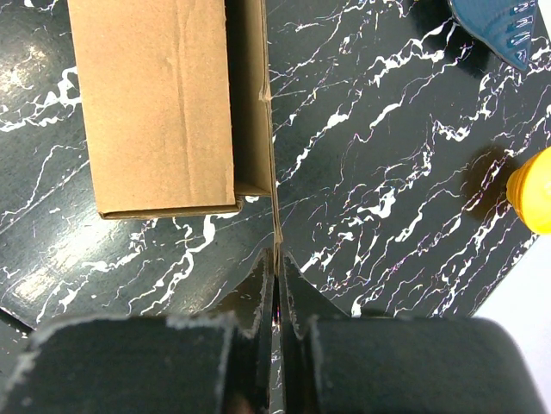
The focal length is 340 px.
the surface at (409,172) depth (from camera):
42.5 cm.
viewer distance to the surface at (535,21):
46.0 cm.
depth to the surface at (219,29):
13.6 cm.
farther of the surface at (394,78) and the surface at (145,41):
The surface at (394,78).
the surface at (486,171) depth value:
47.6 cm.
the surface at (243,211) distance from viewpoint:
35.3 cm.
